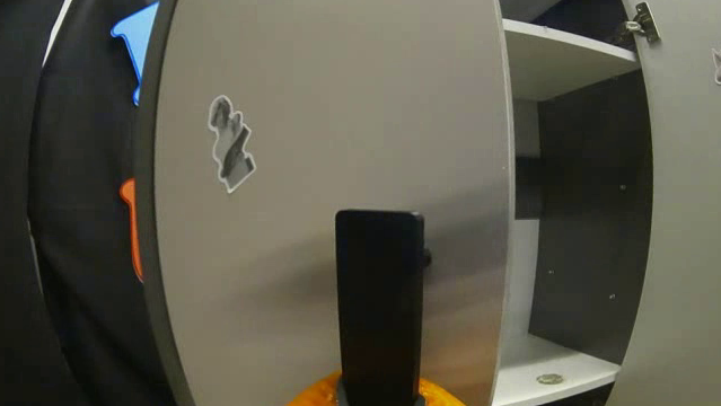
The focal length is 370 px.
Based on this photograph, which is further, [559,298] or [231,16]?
[559,298]

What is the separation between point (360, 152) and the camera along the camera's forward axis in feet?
0.542

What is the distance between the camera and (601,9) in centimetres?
30.2

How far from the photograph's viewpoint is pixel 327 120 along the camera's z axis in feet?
0.556

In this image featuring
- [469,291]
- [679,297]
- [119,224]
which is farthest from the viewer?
[119,224]

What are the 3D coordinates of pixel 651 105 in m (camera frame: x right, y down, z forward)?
(0.294, -0.118, 0.266)

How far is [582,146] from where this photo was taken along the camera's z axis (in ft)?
1.340

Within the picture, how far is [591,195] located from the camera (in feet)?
1.296

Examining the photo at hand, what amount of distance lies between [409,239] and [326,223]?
0.219 ft

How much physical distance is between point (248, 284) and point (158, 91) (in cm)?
14.8

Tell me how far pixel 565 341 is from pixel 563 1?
55.5cm

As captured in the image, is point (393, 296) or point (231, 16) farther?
point (231, 16)

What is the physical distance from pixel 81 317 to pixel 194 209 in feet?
2.420

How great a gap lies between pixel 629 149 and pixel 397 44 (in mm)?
325

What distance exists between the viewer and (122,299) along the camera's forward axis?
62.2 cm

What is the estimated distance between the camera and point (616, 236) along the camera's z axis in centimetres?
34.4

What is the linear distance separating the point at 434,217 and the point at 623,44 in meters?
0.355

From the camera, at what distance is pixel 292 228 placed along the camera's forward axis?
0.582ft

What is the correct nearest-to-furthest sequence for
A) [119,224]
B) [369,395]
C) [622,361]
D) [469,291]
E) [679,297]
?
[369,395]
[469,291]
[679,297]
[622,361]
[119,224]

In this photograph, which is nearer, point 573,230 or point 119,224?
point 573,230

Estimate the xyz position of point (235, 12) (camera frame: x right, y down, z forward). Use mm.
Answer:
(-77, -131, 182)

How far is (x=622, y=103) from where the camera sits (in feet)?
1.052

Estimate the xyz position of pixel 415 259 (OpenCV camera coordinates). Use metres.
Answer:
(0.018, 0.021, 0.113)
